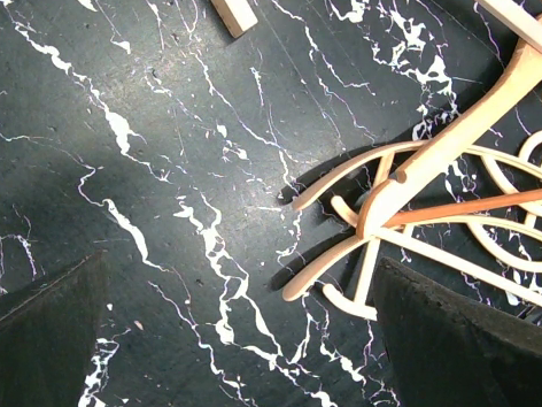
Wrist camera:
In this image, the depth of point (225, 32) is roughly 0.304 m.
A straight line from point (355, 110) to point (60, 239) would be 0.229 m long.
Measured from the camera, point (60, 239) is 0.284 m away.
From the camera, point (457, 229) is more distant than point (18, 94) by 0.129 m.
